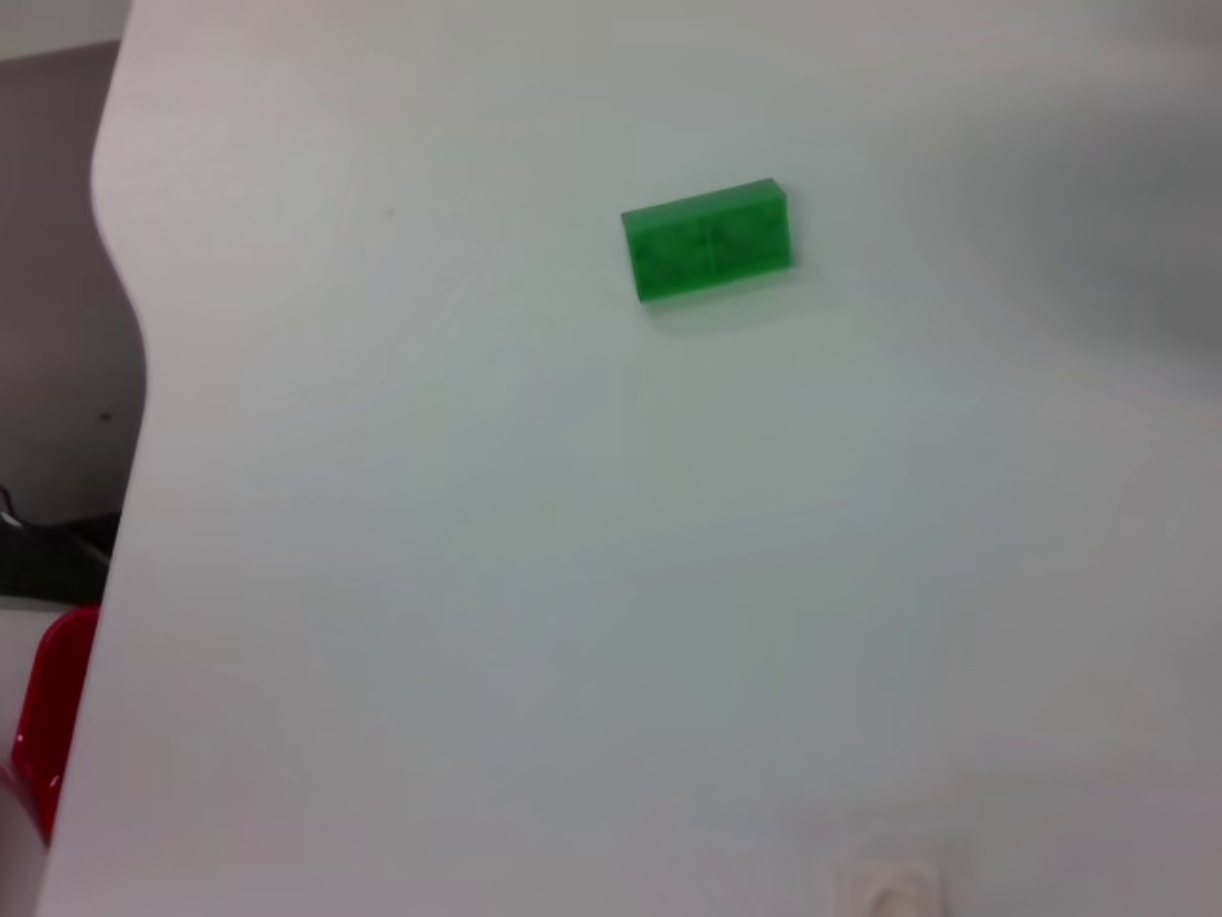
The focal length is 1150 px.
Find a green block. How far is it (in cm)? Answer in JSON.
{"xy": [711, 239], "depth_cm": 22.3}
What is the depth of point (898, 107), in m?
0.241
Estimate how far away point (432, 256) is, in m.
0.237
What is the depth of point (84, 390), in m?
0.761
